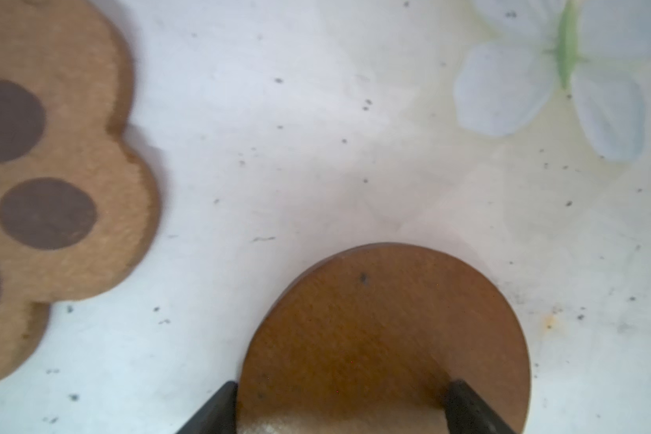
Q1. The plain brown disc @ (382, 322) is to the right of the end effector, true? Write 1 for yes and 0 for no.
A1. 1

